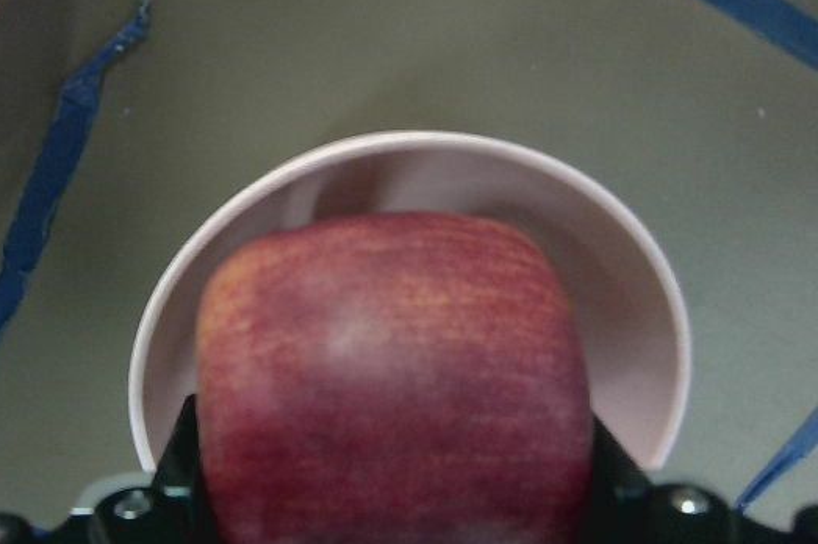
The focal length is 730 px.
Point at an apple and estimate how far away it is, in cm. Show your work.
Location: (396, 411)
Endpoints: (197, 413), (590, 413)
Span in pixels = 590 - 197 = 393 px
True span: about 6.7 cm
Depth = focal length * true span / span in pixels = 730 * 6.7 / 393 = 12.4 cm
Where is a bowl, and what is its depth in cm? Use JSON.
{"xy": [618, 279], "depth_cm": 17.3}
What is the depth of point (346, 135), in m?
0.189
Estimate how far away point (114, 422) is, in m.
0.218
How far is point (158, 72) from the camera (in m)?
0.181
